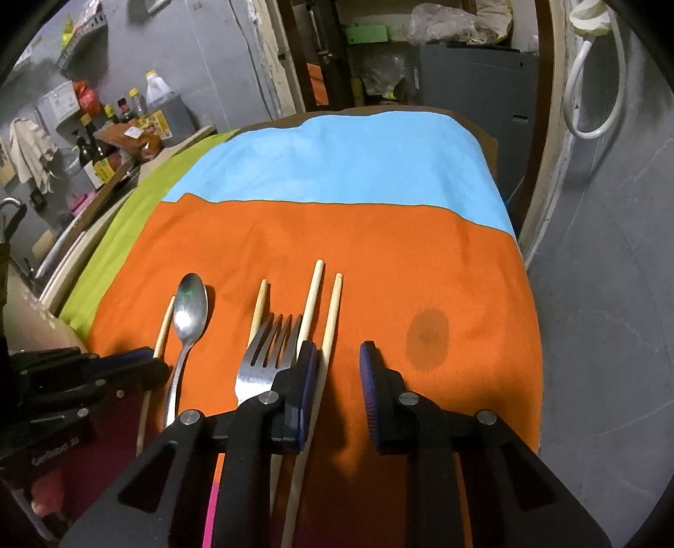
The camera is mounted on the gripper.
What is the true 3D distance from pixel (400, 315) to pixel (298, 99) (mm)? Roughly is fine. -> 652 millimetres
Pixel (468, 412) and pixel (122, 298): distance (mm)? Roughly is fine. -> 272 millimetres
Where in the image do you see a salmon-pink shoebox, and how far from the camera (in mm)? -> I can't tell, because I don't see any salmon-pink shoebox.
